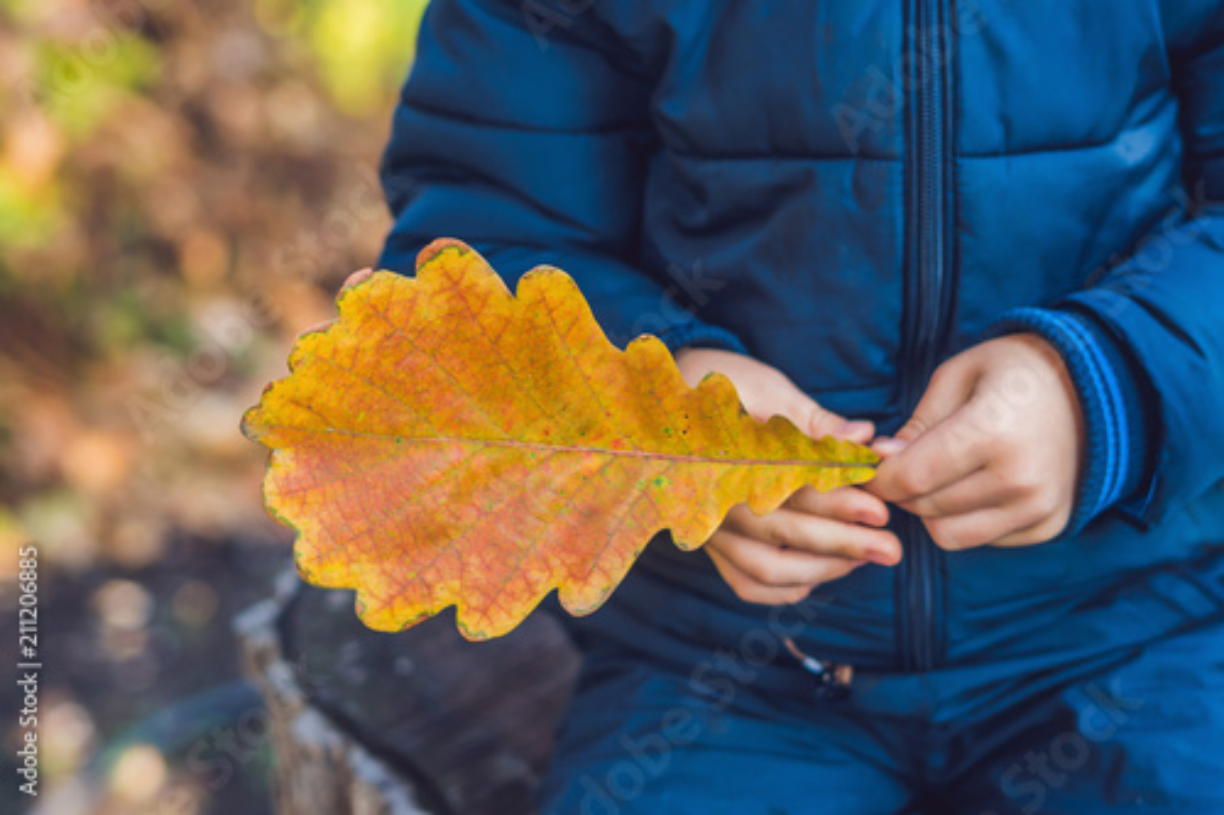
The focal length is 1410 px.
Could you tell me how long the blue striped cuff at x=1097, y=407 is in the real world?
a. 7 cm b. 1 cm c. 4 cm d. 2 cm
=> a
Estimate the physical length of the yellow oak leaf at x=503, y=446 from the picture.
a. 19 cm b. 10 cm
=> a
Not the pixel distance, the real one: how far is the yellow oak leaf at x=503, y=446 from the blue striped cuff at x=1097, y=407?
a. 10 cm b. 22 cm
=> b
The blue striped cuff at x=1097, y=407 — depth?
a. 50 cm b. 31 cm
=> a
